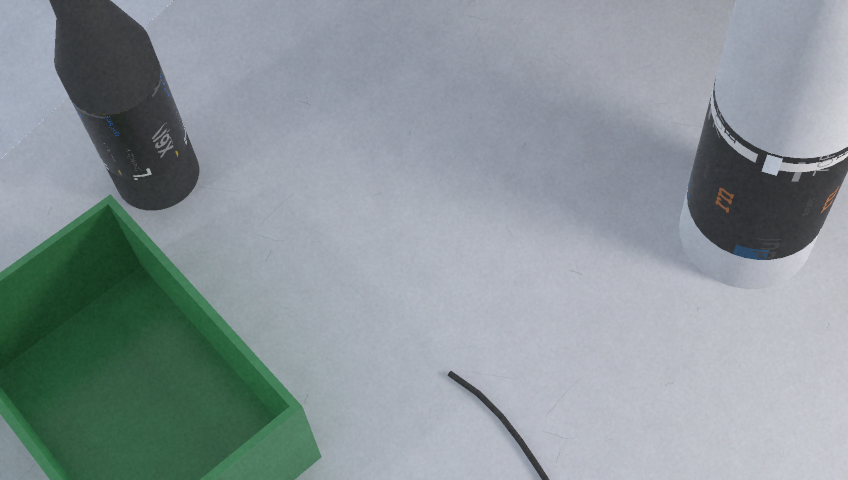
Query: Compute the depth of the point at (x=764, y=123) in camera coordinates.
Result: 64.2 centimetres
Query: What's the range from the camera to the point at (x=147, y=405)?
Result: 77.0 centimetres
Query: Distance of the point at (x=504, y=215) from camera < 200 centimetres? Answer yes or no.
Result: yes
Query: does the point at (x=731, y=221) exceed 100 centimetres in distance from the camera
Answer yes or no.
Result: no
Query: Report the point-to-point distance between the point at (x=103, y=100) and the point at (x=504, y=215).
Result: 27.6 centimetres
